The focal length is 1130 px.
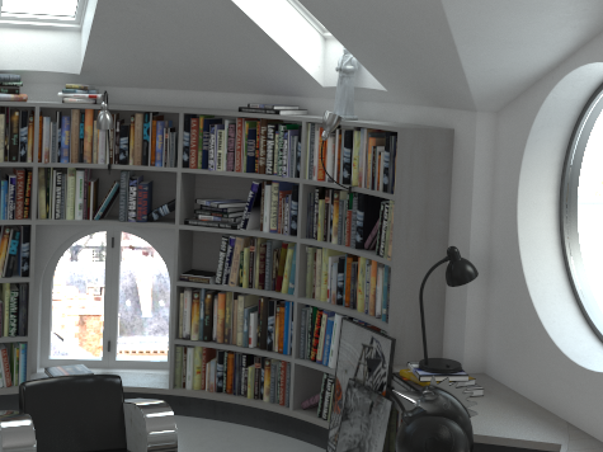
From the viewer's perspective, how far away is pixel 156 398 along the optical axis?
7.76 m

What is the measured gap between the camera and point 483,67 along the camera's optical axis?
5.53 meters

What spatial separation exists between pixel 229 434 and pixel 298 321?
2.80ft

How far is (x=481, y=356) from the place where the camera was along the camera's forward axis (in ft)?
21.0

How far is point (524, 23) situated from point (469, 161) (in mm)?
1355

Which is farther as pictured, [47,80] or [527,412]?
[47,80]

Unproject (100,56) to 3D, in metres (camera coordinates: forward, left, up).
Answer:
(7.47, 1.32, 1.12)

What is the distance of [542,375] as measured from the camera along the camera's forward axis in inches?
228

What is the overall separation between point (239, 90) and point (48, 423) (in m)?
2.78

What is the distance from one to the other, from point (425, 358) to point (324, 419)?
1357 millimetres

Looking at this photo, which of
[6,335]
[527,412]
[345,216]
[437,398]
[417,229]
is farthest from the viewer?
[6,335]

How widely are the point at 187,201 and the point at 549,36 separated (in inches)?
128

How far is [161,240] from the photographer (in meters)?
7.96

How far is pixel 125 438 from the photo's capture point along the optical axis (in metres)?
5.93

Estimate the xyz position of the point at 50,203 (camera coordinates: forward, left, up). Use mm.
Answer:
(7612, 1663, 154)

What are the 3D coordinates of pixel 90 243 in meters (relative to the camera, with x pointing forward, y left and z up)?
(31.91, 5.84, -0.45)

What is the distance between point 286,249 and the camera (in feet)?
24.1

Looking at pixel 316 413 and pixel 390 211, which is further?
pixel 316 413

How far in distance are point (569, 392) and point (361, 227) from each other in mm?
1799

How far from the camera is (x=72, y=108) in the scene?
778 centimetres

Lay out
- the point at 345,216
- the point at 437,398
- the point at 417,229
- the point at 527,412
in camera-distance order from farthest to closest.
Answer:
the point at 345,216 > the point at 417,229 > the point at 527,412 > the point at 437,398

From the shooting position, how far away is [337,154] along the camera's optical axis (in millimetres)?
6943

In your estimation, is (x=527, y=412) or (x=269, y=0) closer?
(x=527, y=412)
